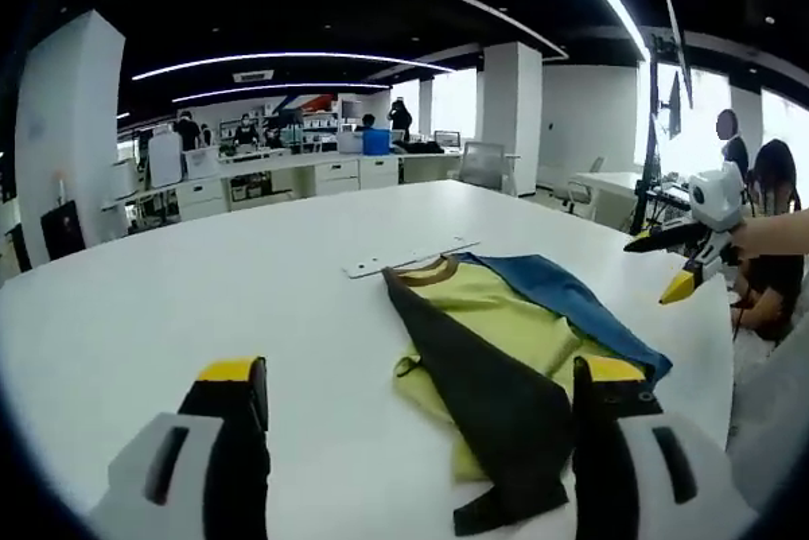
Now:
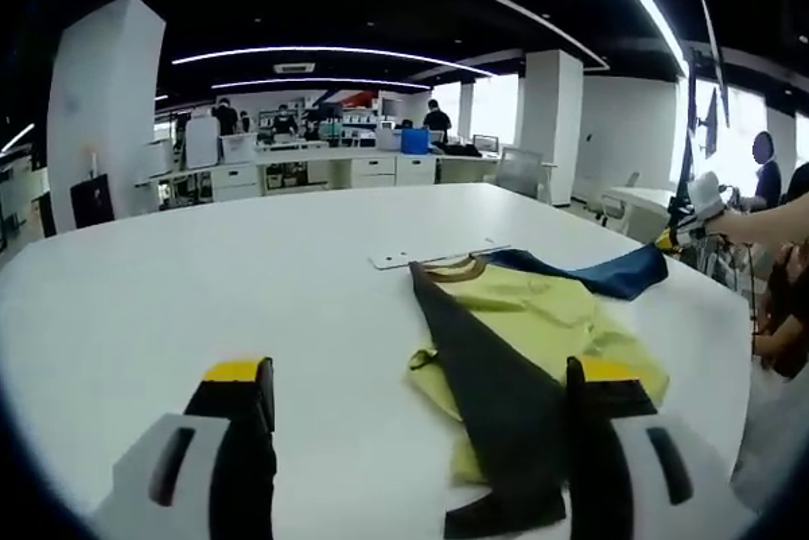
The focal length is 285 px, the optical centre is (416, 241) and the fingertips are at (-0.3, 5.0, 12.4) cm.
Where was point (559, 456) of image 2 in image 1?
[553, 447]
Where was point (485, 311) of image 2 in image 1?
[461, 311]
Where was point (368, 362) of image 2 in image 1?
[353, 373]
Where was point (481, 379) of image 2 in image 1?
[467, 379]
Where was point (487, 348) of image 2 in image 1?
[470, 348]
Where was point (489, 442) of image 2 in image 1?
[485, 441]
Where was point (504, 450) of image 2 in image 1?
[502, 447]
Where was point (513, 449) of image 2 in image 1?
[512, 445]
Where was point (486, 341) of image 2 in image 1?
[468, 342]
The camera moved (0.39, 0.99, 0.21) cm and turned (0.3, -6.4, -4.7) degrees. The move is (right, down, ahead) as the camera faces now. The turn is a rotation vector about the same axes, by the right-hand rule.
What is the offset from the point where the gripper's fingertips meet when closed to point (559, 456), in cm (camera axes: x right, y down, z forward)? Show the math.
Match in image 1: (553, 447)
Lens distortion: large, but it mostly cancels out here
With the camera's turn undone = (553, 447) rotated by (-0.3, 6.4, 4.7) degrees = (576, 474)
Disparity in y = 474 − 456 = 18 px
Pixels from centre = 474 − 241 = 233 px
Depth = (focal length × move down − pixels from centre × move ahead) / disparity = (285 × 0.99 − 233 × 0.21) / 18 = (282.15 − 48.93) / 18 = 233.22 / 18 = 13.0 cm
Right of the camera ≈ 9.5 cm
Down from the camera ≈ 14.3 cm
Offset = (right, down, depth) − fingertips = (9.5, 14.3, 13.0) − (-0.3, 5.0, 12.4) = (9.8, 9.3, 0.6) cm
Between the fingers? no
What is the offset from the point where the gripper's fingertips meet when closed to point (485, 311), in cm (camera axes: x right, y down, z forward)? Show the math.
Match in image 1: (461, 311)
Lens distortion: small
With the camera's turn undone = (461, 311) rotated by (-0.3, 6.4, 4.7) degrees = (488, 319)
Disparity in y = 319 − 311 = 8 px, too small to triangulate
Estimated depth ≈ 34.6 cm
Right of the camera ≈ 8.7 cm
Down from the camera ≈ 8.9 cm
Offset = (right, down, depth) − fingertips = (8.7, 8.9, 34.6) − (-0.3, 5.0, 12.4) = (9.0, 3.9, 22.2) cm
Between the fingers? no
